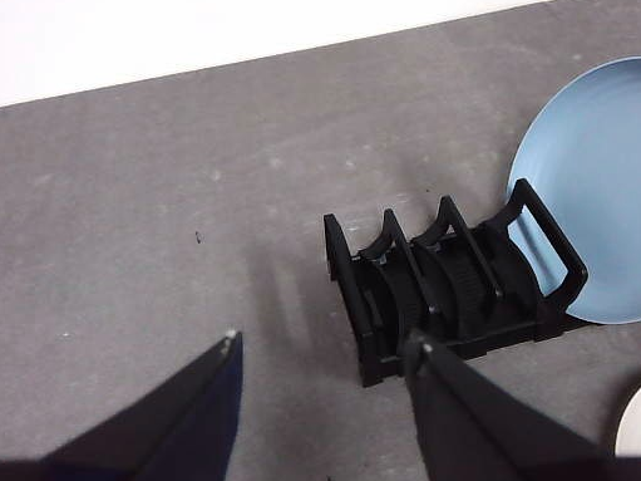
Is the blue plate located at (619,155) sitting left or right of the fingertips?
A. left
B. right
B
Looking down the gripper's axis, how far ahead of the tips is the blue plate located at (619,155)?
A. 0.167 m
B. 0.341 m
B
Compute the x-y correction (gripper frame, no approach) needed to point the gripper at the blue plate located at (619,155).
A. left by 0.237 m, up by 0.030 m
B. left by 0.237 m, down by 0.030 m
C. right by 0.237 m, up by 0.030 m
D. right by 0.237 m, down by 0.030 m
D
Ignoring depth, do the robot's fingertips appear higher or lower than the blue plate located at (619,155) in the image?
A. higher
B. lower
B
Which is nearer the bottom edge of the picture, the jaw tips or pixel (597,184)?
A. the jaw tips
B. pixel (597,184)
A
